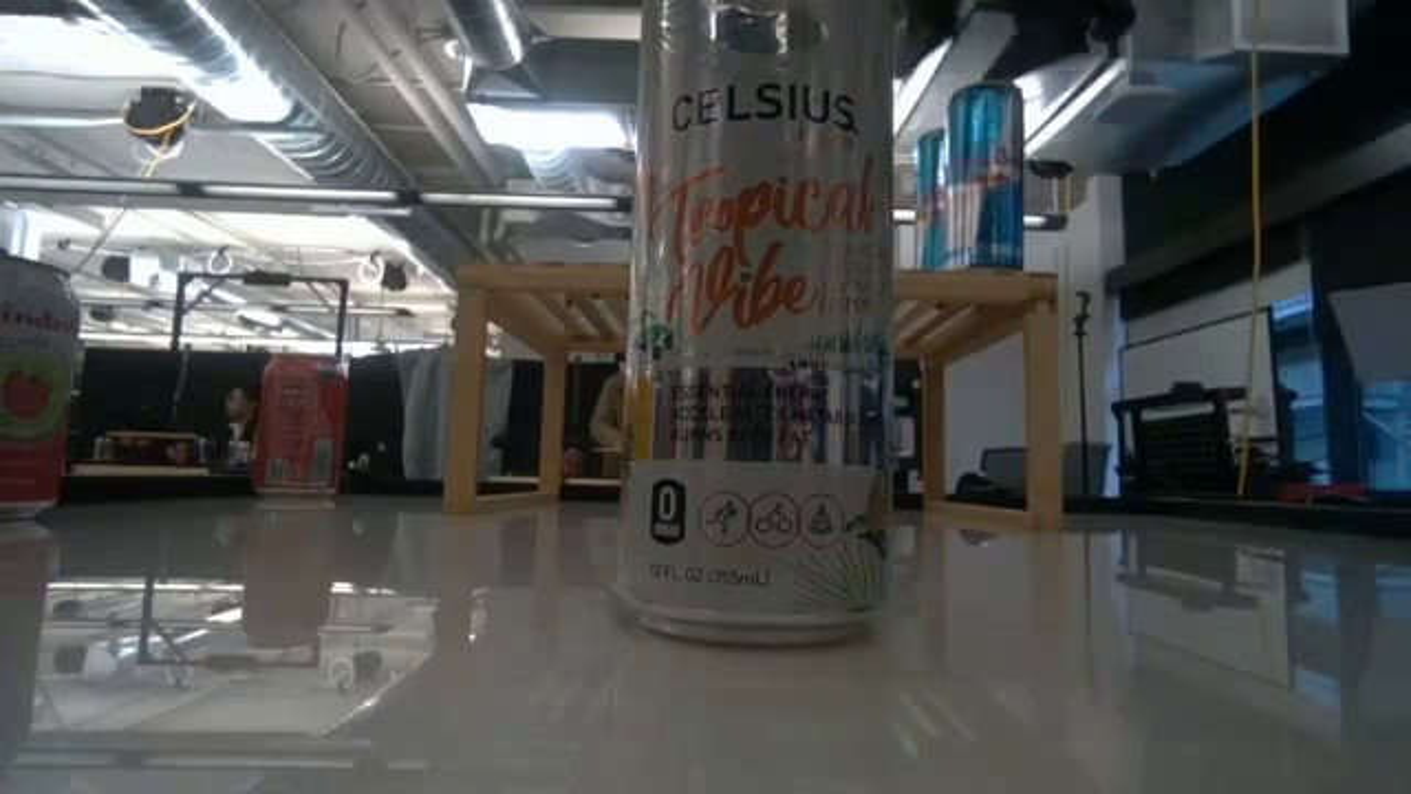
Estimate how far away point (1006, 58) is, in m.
0.54
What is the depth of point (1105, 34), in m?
0.49
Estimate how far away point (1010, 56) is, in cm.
53.4
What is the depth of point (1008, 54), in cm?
53.6
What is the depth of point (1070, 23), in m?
0.50
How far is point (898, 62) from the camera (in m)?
0.53
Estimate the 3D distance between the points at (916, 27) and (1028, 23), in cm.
9.6
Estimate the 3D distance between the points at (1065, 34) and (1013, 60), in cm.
4.1
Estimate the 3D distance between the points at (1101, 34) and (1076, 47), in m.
0.02
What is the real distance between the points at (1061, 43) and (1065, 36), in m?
0.005
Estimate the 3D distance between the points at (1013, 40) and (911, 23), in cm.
9.2
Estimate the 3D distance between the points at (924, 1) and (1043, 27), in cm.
12.6
